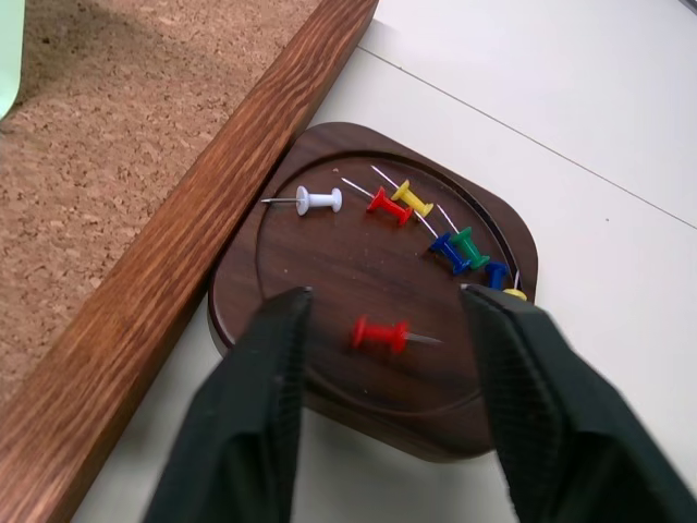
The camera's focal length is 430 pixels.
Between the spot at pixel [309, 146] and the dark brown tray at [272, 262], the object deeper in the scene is the spot at pixel [309, 146].
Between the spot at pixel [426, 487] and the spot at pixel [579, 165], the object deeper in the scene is the spot at pixel [579, 165].
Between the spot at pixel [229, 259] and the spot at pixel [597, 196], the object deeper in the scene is the spot at pixel [597, 196].
